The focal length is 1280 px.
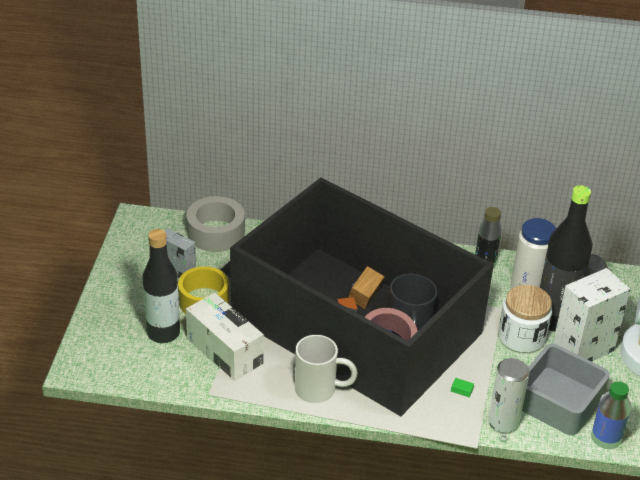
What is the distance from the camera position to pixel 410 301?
234.7 centimetres

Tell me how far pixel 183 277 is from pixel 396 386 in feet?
1.540

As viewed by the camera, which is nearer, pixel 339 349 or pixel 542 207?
pixel 339 349

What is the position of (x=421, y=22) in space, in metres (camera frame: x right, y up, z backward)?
(0.198, 0.425, -2.496)

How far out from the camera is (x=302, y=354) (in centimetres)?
219.1

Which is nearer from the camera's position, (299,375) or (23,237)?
(299,375)

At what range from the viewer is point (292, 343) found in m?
2.259

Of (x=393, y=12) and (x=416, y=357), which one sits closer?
(x=416, y=357)

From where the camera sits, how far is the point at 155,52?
2.632 meters

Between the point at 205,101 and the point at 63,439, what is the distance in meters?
1.027

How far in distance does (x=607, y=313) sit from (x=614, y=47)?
565 mm

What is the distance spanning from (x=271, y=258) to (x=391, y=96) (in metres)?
0.487

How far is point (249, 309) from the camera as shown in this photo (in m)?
2.289

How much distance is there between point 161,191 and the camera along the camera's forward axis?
2874mm

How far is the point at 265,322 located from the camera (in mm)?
2278

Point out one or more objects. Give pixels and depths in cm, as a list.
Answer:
- jar (531,252): 232.2 cm
- box (592,315): 219.2 cm

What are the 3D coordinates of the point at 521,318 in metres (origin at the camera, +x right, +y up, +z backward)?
(0.355, -0.138, -2.246)

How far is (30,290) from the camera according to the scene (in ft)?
11.848
